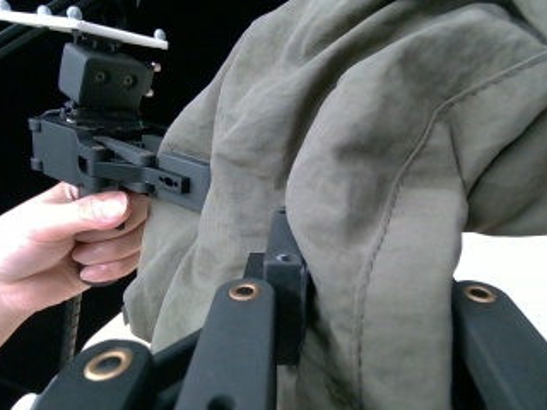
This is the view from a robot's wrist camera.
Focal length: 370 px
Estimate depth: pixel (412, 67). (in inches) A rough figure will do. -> about 3 inches
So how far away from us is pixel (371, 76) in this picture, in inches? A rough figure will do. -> about 3 inches
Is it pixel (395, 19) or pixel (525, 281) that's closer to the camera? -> pixel (395, 19)
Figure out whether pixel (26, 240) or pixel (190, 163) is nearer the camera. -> pixel (190, 163)
